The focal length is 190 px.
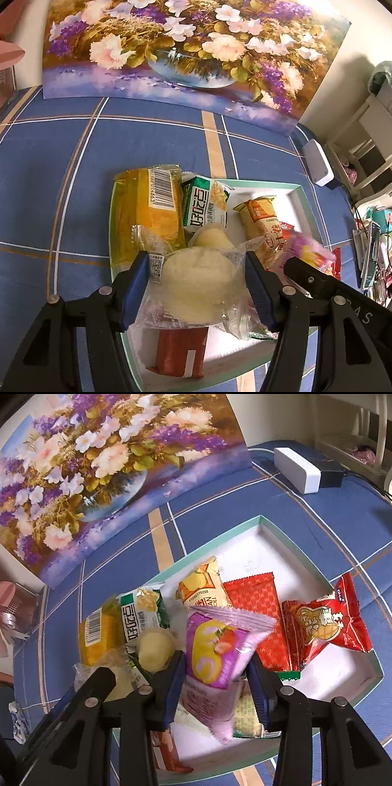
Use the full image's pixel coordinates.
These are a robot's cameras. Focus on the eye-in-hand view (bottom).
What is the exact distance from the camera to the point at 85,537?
0.354 m

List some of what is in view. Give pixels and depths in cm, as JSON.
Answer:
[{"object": "orange roll pack", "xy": [204, 587], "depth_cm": 17.9}, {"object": "pink swirl-roll pack", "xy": [219, 650], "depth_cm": 10.0}]

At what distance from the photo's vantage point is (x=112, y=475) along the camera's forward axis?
0.277m

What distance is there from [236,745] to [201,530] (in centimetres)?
28.9

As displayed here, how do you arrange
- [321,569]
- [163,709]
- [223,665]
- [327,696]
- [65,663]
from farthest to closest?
[65,663]
[321,569]
[327,696]
[223,665]
[163,709]

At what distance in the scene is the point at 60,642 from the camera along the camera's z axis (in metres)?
0.318

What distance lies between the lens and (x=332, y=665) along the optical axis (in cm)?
13.6

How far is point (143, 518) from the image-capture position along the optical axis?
0.357 metres

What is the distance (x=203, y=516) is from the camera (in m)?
0.290

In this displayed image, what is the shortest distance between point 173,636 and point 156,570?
4.46 inches

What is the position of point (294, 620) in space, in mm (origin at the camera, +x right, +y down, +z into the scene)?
(94, 28, 156)

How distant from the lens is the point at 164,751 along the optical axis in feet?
0.450

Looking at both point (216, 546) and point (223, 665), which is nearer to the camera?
point (223, 665)

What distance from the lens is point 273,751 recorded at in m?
0.109

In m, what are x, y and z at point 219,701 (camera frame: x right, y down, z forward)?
(0.014, 0.068, 0.098)

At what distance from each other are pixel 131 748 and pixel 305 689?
168 millimetres

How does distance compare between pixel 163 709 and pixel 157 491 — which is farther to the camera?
pixel 157 491

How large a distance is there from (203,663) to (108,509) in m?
0.359
